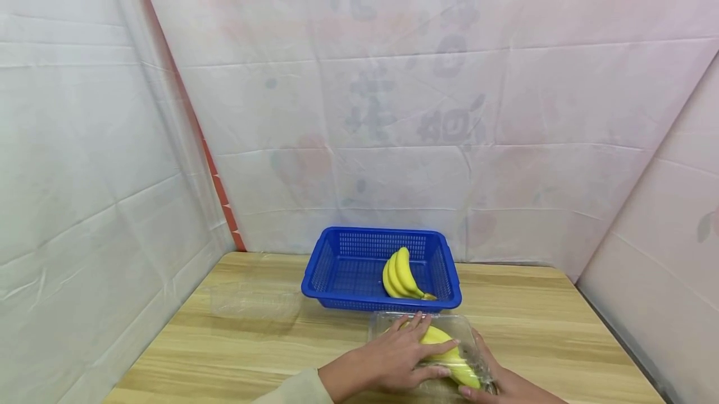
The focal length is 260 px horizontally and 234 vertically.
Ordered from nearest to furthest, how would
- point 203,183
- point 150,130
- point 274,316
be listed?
point 150,130, point 274,316, point 203,183

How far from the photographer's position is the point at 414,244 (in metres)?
0.764

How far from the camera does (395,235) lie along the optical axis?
30.02 inches

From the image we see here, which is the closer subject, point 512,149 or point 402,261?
point 512,149

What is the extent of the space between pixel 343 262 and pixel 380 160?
1.182 feet

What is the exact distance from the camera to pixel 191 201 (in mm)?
675

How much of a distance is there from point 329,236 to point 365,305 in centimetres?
26.0

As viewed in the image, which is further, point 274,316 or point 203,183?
point 203,183

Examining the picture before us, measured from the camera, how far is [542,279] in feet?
2.255

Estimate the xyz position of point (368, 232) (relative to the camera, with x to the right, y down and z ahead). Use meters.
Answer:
(0.044, 0.098, 0.766)

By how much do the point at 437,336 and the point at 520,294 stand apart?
10.89 inches

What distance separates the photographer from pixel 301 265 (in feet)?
2.547

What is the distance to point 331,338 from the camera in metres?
0.572

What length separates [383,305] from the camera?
1.787 feet

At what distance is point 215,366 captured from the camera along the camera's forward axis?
52.4cm

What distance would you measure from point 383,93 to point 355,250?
48.5cm

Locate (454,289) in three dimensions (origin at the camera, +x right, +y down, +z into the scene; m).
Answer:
(0.216, 0.209, 0.559)

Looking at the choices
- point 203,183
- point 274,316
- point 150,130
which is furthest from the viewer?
point 203,183

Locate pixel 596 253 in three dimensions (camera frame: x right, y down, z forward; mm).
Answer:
(593, 138, 636)

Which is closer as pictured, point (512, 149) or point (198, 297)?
point (512, 149)

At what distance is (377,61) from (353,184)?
1.022 ft

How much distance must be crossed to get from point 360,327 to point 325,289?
0.136 m

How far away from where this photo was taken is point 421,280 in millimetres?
722
